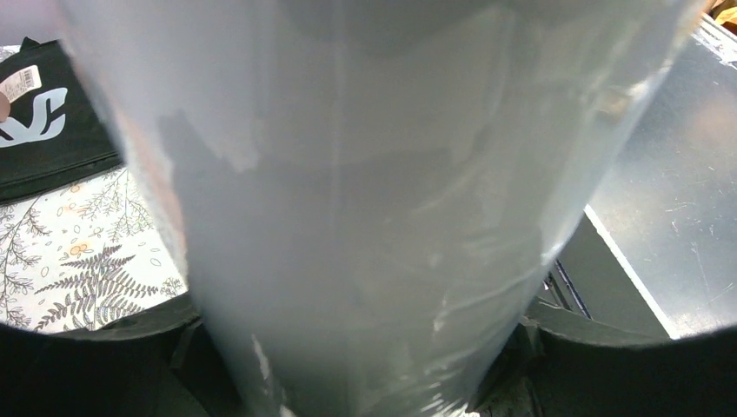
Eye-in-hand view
Q: What is the true 3D distance from the spot at pixel (x=647, y=123) to the spot at pixel (x=628, y=244)?
(1) 33 in (2) 66 in (3) 17 in (4) 8 in
A: 4
Q: Looking at this photo, is the spot at pixel (x=511, y=350) or the spot at pixel (x=628, y=244) farther from where the picture was taken?
(1) the spot at pixel (x=628, y=244) (2) the spot at pixel (x=511, y=350)
A: 1
Q: Which has the larger distance to the camera, the spot at pixel (x=659, y=310) or the spot at pixel (x=647, y=123)?
(1) the spot at pixel (x=647, y=123) (2) the spot at pixel (x=659, y=310)
A: 1
Q: How far is the spot at pixel (x=252, y=372) from where the picture was taken?
(1) 3 in (2) 5 in (3) 7 in
A: 1
Q: Straight-line distance, the spot at pixel (x=511, y=350) to the spot at pixel (x=659, y=310)?
(1) 13 in (2) 6 in
A: 1
Q: Give me the range from the camera to the spot at pixel (x=21, y=319).
(1) 6 in (2) 12 in (3) 1 in (4) 3 in
A: 2
